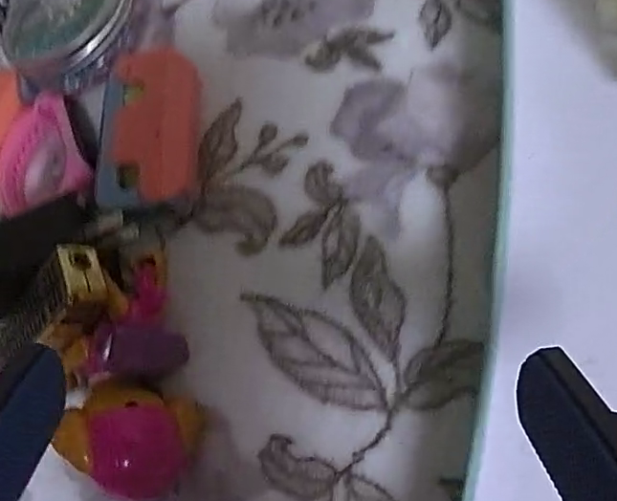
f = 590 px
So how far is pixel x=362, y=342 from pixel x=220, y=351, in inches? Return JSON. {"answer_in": 1.9}
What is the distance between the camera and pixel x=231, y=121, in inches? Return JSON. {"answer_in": 9.0}
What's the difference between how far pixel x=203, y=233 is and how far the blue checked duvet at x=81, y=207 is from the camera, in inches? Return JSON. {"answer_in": null}
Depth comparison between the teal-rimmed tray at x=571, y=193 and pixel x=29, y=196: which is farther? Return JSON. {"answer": "pixel x=29, y=196"}
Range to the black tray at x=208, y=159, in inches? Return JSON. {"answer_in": null}
